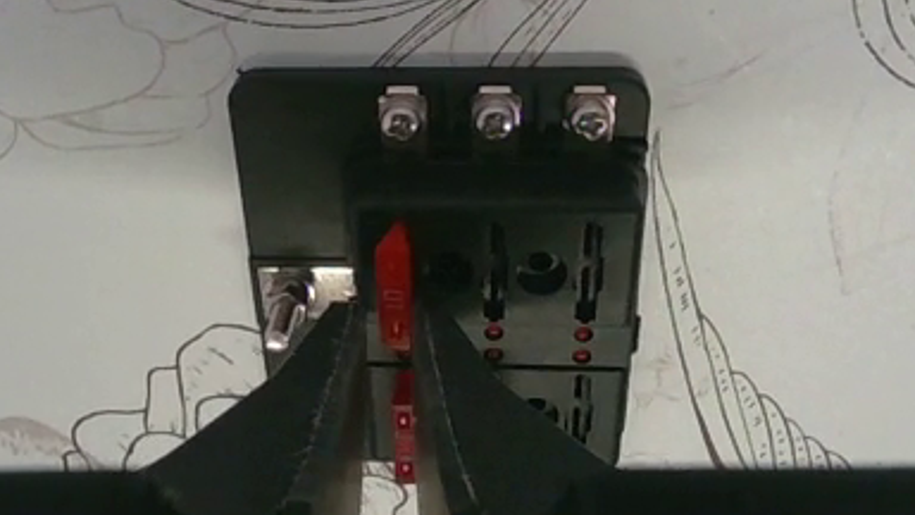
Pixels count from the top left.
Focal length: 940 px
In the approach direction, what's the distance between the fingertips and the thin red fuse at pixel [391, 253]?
0.009 m
